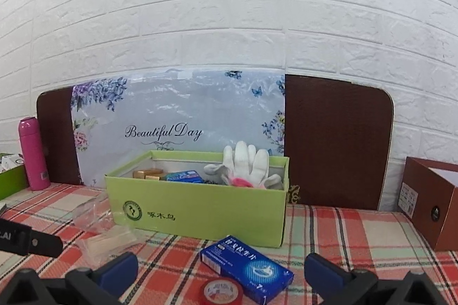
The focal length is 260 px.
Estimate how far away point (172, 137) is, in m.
0.51
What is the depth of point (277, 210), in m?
0.33
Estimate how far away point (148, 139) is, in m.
0.52
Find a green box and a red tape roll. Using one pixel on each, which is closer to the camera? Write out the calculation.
Green box: pixel (202, 211), depth ≈ 35.8 cm
Red tape roll: pixel (220, 295), depth ≈ 25.8 cm
Depths: 25.8 < 35.8
Answer: red tape roll
